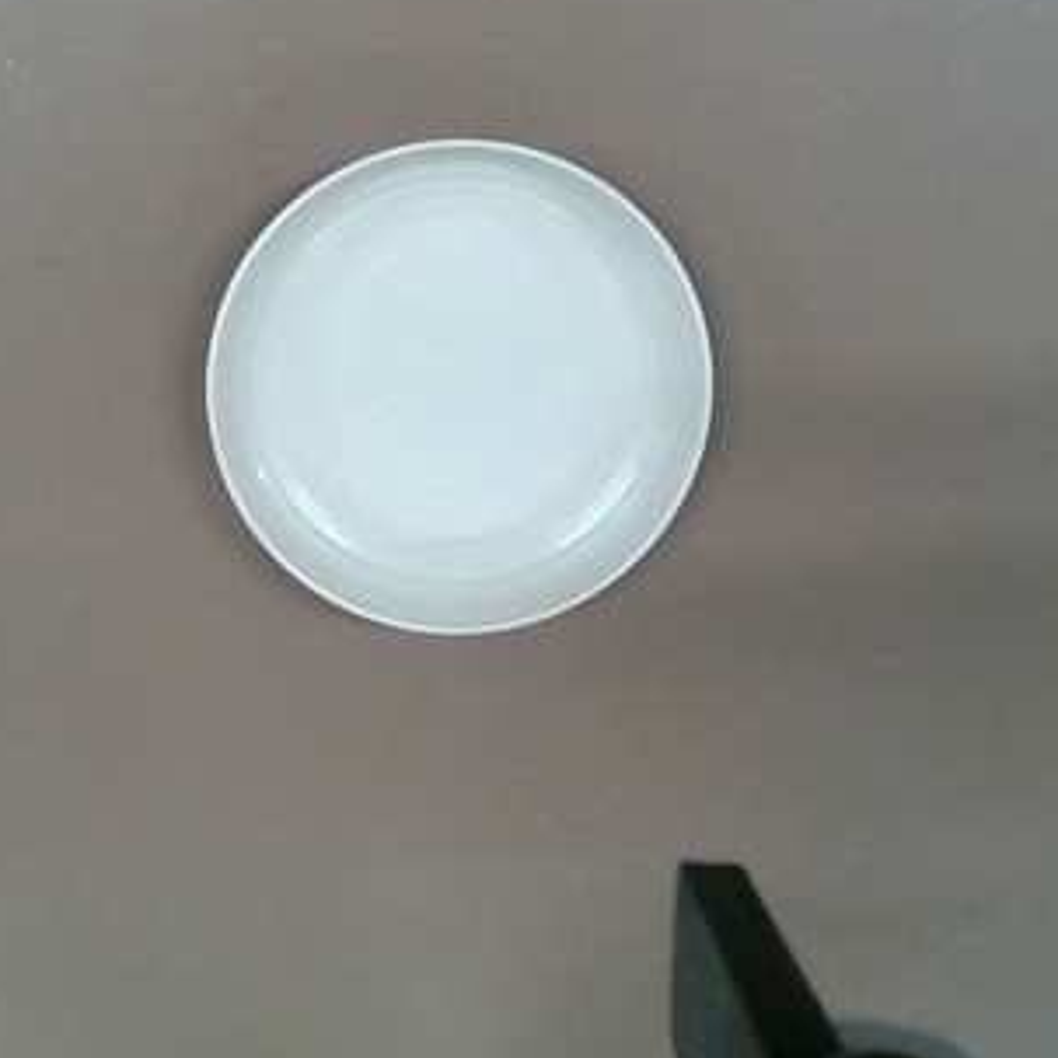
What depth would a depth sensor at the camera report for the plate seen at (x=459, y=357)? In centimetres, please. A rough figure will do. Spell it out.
fifty-five centimetres
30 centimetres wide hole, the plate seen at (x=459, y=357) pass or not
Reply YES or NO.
YES
